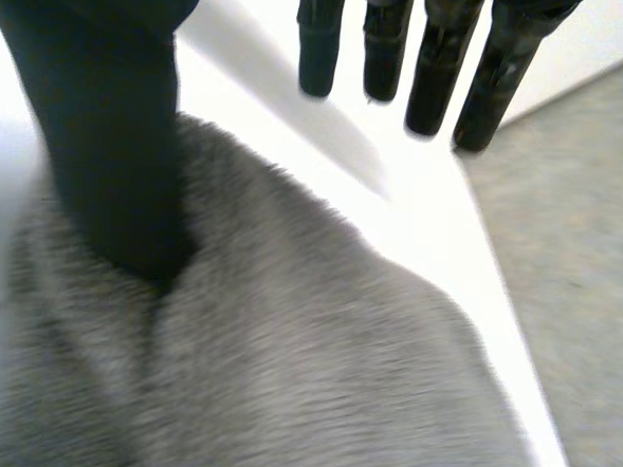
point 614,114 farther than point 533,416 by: 16 centimetres
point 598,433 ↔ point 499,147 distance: 52 centimetres
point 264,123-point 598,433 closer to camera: point 264,123
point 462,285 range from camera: 58 centimetres
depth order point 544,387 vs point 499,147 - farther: point 499,147
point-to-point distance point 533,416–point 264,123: 51 centimetres
